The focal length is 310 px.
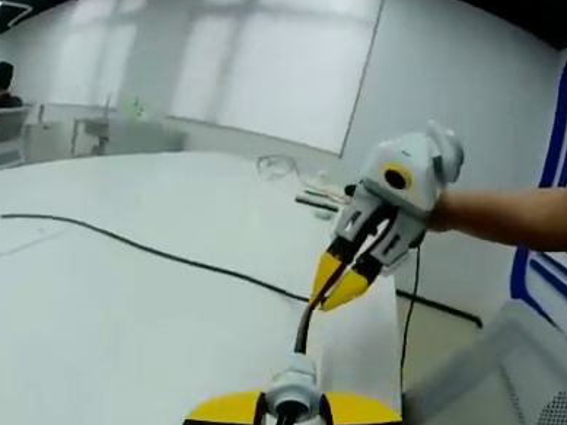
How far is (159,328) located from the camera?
0.310m

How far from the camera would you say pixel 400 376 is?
322 millimetres

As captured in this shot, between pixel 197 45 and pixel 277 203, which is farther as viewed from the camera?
pixel 197 45

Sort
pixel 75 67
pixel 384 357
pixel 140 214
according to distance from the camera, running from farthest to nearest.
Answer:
pixel 75 67 → pixel 140 214 → pixel 384 357

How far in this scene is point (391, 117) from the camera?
215.2 cm

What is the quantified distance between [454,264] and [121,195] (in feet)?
7.548

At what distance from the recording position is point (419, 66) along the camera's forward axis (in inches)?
79.34

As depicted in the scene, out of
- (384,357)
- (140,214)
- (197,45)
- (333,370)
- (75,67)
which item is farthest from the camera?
(75,67)

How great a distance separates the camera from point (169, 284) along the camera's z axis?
1.330 ft

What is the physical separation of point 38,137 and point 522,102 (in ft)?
14.198

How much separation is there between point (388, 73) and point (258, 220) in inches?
74.48

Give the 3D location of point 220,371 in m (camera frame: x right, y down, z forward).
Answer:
(-0.064, 0.157, 0.273)

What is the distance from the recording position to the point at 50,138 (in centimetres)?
248.4

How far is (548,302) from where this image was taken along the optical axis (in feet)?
4.246

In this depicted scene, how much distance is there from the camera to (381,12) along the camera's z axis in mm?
2013

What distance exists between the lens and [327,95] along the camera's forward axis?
2.265m

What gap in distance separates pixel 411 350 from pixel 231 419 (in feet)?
6.303

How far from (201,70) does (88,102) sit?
151.6 cm

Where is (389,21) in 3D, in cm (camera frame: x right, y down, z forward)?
(81.4, -155.8, 200.9)

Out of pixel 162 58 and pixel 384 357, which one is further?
pixel 162 58

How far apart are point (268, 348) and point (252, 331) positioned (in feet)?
0.118

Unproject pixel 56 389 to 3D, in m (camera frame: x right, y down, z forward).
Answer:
(-0.203, 0.144, 0.181)

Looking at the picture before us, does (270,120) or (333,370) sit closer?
(333,370)
